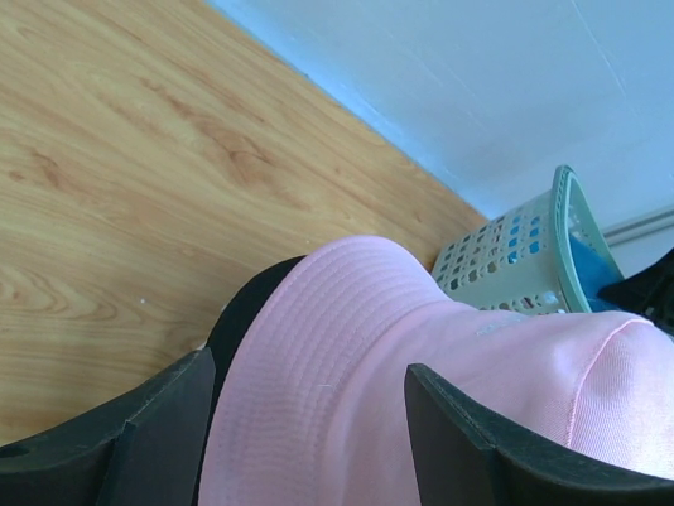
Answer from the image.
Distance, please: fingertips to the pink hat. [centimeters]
7.3 cm.
